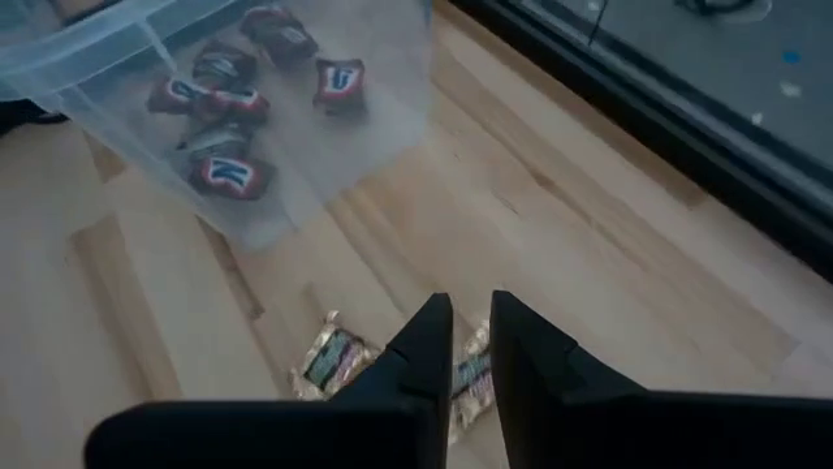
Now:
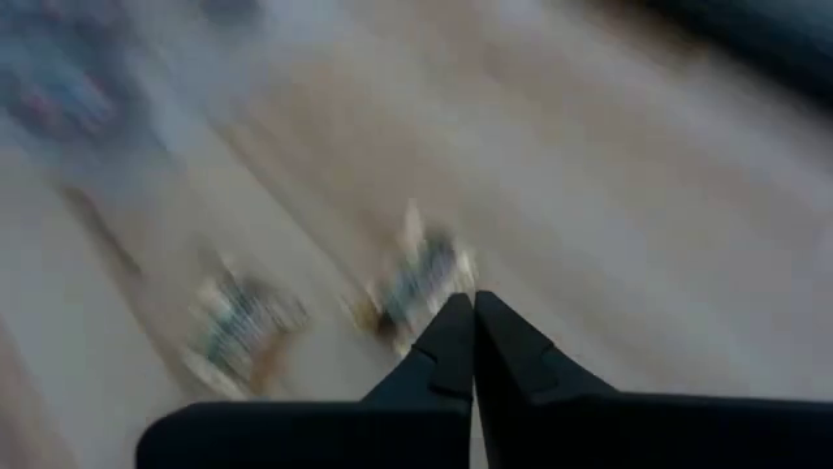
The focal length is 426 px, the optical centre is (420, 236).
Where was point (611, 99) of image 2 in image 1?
[631, 225]
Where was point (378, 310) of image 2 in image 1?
hidden
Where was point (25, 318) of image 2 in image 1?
[179, 333]
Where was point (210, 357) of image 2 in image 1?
[311, 383]
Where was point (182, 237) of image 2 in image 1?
[297, 289]
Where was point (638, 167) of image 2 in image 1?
[647, 281]
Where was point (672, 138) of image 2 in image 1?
[676, 262]
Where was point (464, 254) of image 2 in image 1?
hidden
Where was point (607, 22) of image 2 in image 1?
[634, 163]
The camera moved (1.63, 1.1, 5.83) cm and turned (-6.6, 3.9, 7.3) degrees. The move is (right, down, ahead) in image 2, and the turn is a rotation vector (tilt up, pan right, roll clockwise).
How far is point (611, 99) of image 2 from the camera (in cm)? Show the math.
Same point in image 1: (631, 225)
Lens distortion: small
Without the rotation = (631, 225) rotated by (6.6, -3.9, -7.3) degrees = (592, 152)
Parallax in y = 152 - 99 = 53 px
Pixels from centre = 152 - 236 = -84 px
Depth = (focal length * move down - pixels from centre * move ahead) / parallax = (426 * 1.1 - (-84) * 5.83) / 53 = (468.6 - (-489.72)) / 53 = 958.32 / 53 = 18.1 cm
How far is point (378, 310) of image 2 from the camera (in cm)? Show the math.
Same point in image 1: hidden, so can't triangulate
Depth by eye ≈ 15.5 cm
